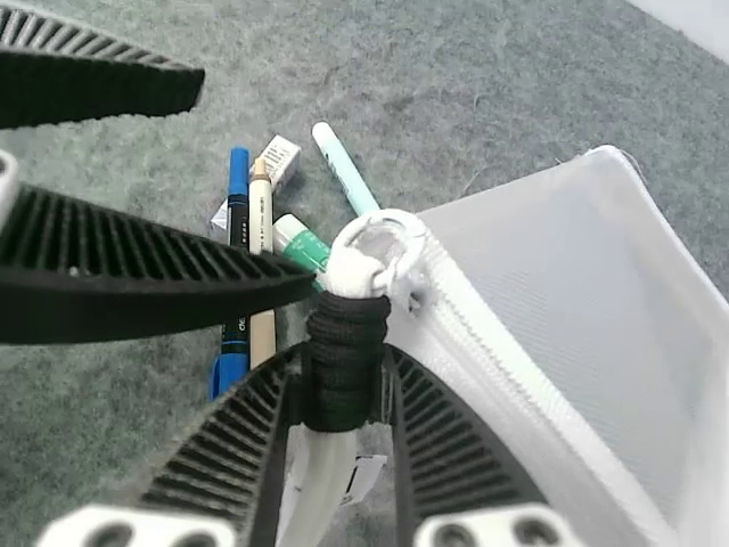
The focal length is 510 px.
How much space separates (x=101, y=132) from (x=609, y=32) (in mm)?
345

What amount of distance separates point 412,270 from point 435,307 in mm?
13

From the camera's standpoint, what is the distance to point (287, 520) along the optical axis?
13.1cm

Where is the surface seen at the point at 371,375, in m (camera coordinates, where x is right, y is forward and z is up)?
(-0.001, 0.132, -0.026)

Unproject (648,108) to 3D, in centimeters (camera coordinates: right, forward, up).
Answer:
(18.1, 34.1, 10.9)

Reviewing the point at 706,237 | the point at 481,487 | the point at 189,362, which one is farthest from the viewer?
the point at 706,237

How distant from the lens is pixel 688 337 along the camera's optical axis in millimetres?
273

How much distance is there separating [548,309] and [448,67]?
170 mm

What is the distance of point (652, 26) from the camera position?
376 millimetres

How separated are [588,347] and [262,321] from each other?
16.2 centimetres

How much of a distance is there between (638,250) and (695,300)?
3.9cm

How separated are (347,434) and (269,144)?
0.199 meters

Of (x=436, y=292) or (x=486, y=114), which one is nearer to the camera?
(x=436, y=292)

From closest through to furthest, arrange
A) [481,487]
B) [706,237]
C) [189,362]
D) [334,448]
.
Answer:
[481,487], [334,448], [189,362], [706,237]

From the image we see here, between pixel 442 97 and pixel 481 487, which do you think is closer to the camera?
pixel 481 487

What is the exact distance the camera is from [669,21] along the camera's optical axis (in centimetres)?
37.1

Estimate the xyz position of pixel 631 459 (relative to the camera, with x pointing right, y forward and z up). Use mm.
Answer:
(119, 239, -86)

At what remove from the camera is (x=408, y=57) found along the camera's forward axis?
33.0cm

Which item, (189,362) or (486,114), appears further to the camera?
(486,114)

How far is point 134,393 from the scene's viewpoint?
0.727ft

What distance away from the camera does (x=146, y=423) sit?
217mm

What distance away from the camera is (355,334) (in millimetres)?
128

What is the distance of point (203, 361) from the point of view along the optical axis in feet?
0.757
